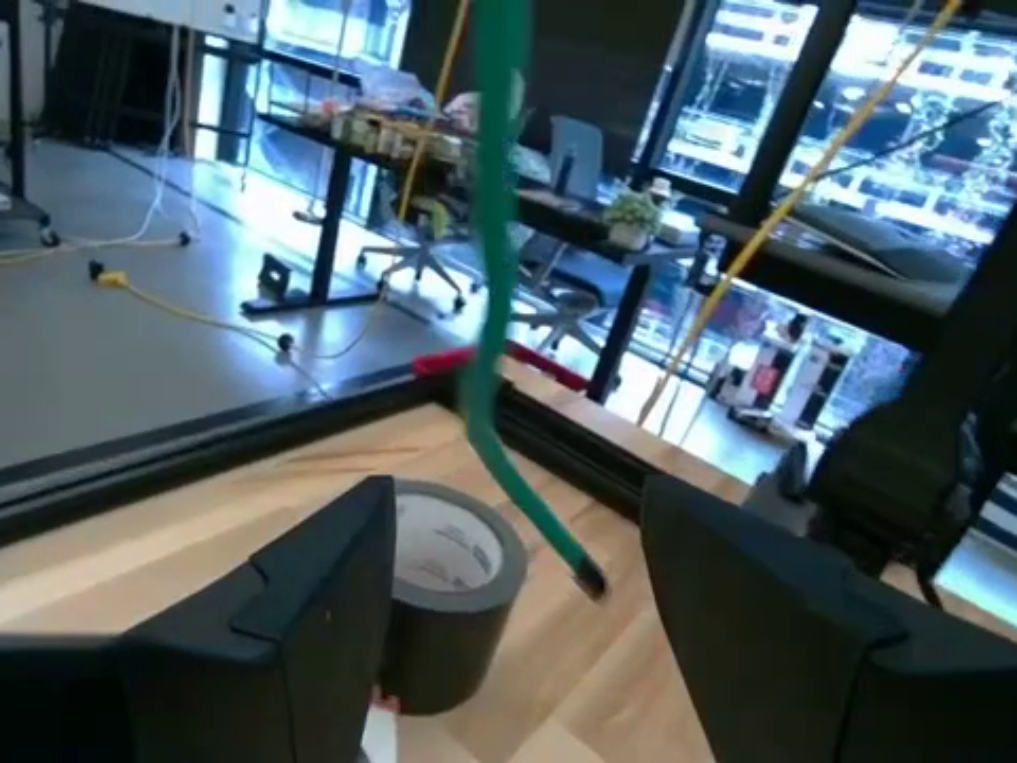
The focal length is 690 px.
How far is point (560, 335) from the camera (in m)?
3.381
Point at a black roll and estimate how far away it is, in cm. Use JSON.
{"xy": [460, 547], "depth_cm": 37.9}
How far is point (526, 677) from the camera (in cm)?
39.8
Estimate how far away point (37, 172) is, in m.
4.140
